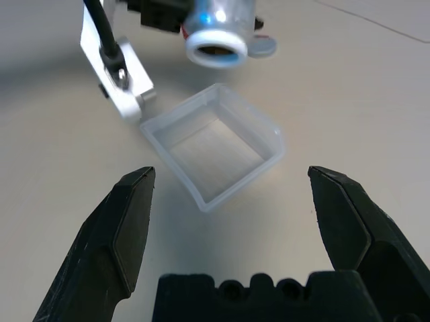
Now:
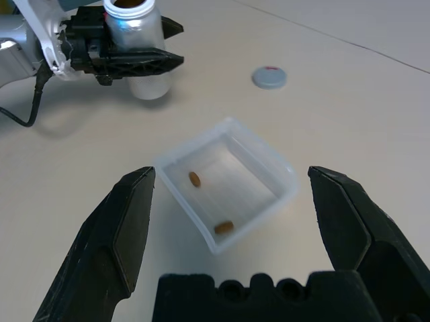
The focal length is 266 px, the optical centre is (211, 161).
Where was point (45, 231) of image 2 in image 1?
[37, 196]
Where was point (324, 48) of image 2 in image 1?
[314, 16]
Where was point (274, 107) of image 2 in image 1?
[263, 75]
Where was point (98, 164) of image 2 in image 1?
[88, 132]
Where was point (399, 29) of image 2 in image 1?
out of view
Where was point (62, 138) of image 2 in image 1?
[50, 108]
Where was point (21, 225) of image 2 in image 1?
[13, 191]
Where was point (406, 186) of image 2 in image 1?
[388, 147]
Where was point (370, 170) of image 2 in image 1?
[355, 133]
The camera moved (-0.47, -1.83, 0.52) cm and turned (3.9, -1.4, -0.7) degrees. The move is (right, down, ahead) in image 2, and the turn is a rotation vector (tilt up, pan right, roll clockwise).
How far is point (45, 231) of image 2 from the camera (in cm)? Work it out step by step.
In image 1: (37, 196)
Lens distortion: small
Without the rotation = (37, 196) rotated by (-3.9, 1.4, 0.7) degrees = (44, 212)
Disparity in y = 212 - 231 = -19 px
Pixels from centre = 212 - 161 = 51 px
Depth = (focal length * move down - pixels from centre * move ahead) / disparity = (266 * (-1.83) - 51 * 0.52) / (-19) = (-486.78 - 26.52) / (-19) = -513.3 / (-19) = 27.0 cm
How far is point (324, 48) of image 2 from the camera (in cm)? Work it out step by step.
In image 1: (314, 16)
Lens distortion: small
Without the rotation = (314, 16) rotated by (-3.9, 1.4, 0.7) degrees = (320, 39)
Disparity in y = 39 - 48 = -9 px, too small to triangulate
Depth ≈ 44.7 cm
